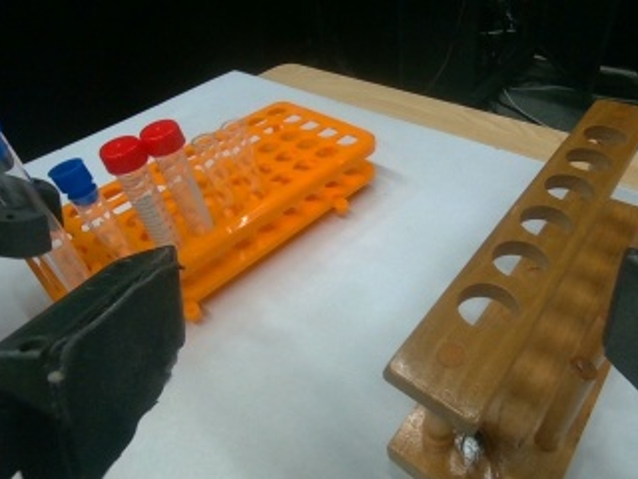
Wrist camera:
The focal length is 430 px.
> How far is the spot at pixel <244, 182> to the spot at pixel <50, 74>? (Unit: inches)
33.2in
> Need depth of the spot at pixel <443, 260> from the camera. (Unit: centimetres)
29.7cm
